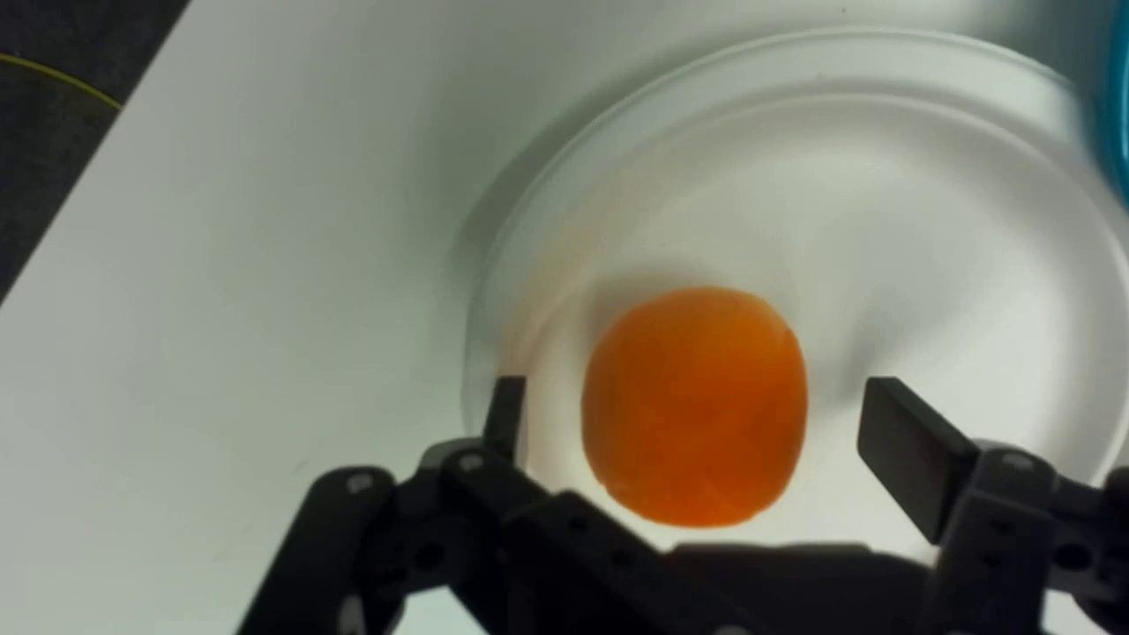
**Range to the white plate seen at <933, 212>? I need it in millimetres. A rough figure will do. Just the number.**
154

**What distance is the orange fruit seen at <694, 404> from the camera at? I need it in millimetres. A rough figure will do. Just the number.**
135

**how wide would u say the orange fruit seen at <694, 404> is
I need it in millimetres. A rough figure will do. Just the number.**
50

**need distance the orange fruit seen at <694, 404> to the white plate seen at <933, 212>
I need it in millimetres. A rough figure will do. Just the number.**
76

